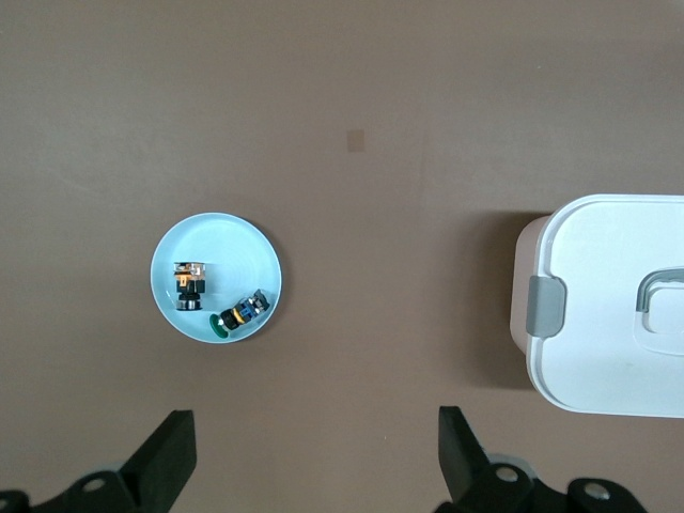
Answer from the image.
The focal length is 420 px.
What's the z-distance of the blue plate from the camera?
A: 31.6 cm B: 9.1 cm C: 17.0 cm D: 58.7 cm
Answer:
D: 58.7 cm
will need to grip the blue plate, how wide is it
A: 31.7 cm B: 54.3 cm C: 18.5 cm D: 92.9 cm
Answer:
C: 18.5 cm
